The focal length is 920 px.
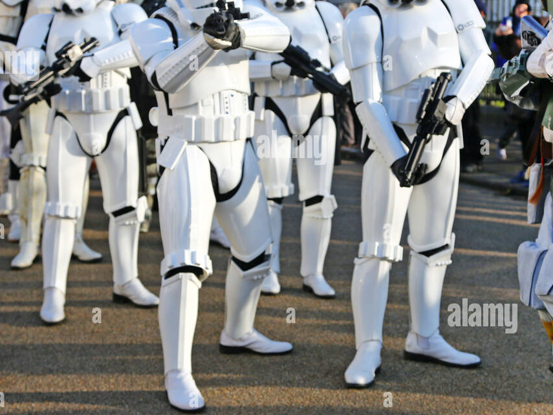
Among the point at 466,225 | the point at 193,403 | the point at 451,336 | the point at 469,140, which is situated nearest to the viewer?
the point at 193,403

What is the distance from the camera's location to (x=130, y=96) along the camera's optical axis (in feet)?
21.6

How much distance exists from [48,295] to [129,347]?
2.81ft

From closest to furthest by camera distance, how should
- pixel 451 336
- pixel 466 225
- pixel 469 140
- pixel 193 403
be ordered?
pixel 193 403, pixel 451 336, pixel 466 225, pixel 469 140

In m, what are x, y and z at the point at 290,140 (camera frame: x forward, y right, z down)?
(6.00, 0.09, -0.44)

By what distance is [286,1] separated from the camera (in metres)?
5.91

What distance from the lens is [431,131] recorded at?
4311mm

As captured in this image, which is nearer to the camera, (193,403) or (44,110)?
(193,403)

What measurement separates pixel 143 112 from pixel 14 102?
941 mm

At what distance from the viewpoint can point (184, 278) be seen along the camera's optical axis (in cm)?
422

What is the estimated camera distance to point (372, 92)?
4.43 metres

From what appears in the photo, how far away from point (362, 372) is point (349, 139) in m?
7.46

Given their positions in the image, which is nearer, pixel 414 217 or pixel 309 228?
pixel 414 217

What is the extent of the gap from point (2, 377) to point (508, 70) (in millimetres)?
2893

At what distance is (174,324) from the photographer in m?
4.27

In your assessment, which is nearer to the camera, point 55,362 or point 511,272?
point 55,362

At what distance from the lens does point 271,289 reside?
6108mm

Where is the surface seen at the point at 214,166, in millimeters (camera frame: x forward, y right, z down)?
(4302, -291, -194)

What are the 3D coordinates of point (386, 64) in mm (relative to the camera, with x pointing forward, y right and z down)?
(4510, 544, -707)

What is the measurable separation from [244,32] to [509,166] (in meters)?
7.63

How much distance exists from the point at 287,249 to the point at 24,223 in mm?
2048

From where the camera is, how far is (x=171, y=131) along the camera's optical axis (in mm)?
4363

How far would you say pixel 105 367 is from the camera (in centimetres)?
475
